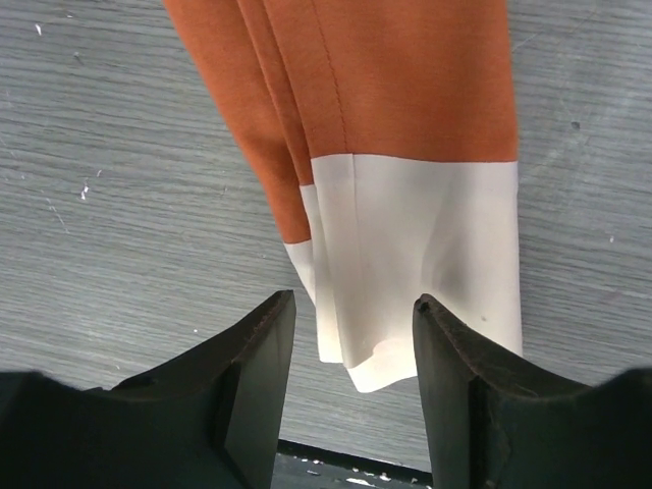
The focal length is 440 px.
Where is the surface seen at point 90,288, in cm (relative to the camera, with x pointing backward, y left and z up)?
(-20.2, 10.4, -2.0)

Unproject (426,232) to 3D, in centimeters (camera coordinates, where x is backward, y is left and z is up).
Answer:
(-15.0, -3.5, 0.4)

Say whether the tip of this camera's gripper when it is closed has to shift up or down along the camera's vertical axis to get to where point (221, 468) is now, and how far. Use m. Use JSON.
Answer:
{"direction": "down", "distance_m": 0.017}

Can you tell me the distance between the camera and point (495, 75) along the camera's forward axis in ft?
0.403

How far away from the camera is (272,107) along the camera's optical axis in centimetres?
14.2

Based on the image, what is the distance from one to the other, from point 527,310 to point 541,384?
97 millimetres

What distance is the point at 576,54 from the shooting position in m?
0.120

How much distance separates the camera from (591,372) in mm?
164

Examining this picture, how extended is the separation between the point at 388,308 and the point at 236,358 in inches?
3.33

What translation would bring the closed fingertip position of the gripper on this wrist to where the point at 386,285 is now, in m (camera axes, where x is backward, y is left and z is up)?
(-0.012, -0.014, 0.005)

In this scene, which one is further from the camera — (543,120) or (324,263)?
(324,263)

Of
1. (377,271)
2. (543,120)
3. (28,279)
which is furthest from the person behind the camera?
(28,279)

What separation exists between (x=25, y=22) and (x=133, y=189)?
6.3 centimetres

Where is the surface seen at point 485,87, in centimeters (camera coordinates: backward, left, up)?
(-12.5, -4.6, 4.6)

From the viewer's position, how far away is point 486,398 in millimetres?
63

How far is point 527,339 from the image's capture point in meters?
0.164

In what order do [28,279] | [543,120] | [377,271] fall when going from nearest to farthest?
[543,120]
[377,271]
[28,279]

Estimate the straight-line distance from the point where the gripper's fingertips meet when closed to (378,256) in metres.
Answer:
0.020

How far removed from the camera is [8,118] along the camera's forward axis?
0.566ft

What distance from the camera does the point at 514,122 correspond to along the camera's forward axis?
12.9 centimetres

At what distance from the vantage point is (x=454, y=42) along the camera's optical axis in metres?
0.122

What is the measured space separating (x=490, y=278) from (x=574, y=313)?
0.039 m

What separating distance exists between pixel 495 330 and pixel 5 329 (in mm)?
230

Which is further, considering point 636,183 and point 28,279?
point 28,279

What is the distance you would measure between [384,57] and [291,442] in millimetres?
181

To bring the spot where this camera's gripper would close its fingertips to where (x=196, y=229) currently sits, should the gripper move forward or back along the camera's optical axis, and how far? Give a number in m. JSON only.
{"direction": "forward", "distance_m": 0.027}
